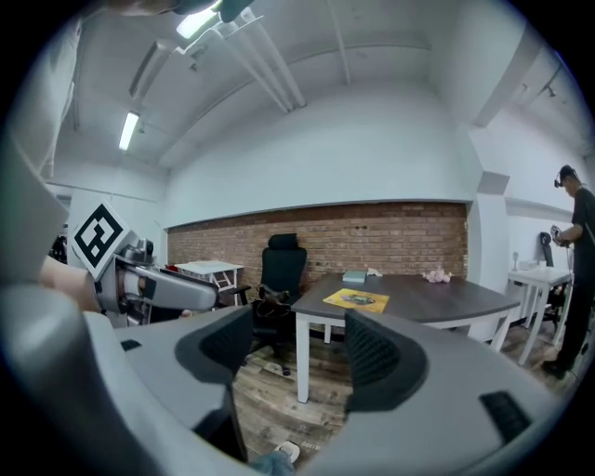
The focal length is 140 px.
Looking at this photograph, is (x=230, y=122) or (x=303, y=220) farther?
(x=230, y=122)

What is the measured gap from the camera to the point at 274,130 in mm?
1518

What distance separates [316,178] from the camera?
1278 mm

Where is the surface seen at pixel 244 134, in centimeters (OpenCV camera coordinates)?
(-78.7, -152.9, 172.5)

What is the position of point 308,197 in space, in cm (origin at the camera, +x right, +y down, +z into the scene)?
(9.4, -38.2, 129.9)

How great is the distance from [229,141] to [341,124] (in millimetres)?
1720

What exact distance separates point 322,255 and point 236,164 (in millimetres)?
1657

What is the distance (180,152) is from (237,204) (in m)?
2.948

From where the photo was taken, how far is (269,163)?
150.3 centimetres

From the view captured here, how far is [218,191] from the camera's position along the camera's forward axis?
71.89 inches

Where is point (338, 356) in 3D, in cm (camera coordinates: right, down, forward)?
(37.2, 108.9, 103.2)

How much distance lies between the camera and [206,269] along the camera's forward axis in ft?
4.797

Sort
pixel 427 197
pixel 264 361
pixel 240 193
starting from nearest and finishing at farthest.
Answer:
pixel 427 197
pixel 264 361
pixel 240 193

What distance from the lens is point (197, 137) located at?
2.227 metres

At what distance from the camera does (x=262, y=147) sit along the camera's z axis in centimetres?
156.5

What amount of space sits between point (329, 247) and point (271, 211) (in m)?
0.777

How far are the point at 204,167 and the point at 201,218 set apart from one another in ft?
3.096

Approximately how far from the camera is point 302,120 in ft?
4.516

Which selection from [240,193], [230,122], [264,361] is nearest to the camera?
[264,361]

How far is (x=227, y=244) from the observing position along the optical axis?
1853 millimetres

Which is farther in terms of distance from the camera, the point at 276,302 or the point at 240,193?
the point at 240,193

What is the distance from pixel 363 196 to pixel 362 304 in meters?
0.883

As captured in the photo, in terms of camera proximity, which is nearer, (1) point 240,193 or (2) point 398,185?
(2) point 398,185
